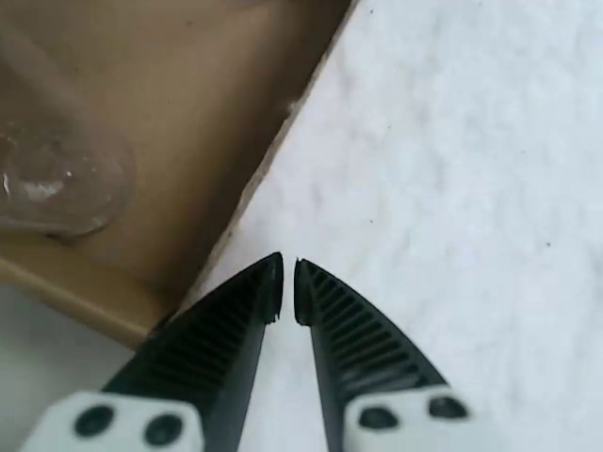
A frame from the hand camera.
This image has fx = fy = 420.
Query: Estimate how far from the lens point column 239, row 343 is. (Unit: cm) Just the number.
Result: 10.1
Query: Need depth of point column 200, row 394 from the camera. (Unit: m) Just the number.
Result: 0.086
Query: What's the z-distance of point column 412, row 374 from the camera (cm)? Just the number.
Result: 9.1
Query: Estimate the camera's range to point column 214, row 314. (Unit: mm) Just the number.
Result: 111
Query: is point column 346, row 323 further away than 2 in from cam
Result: Yep.
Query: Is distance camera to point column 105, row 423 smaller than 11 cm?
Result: Yep.
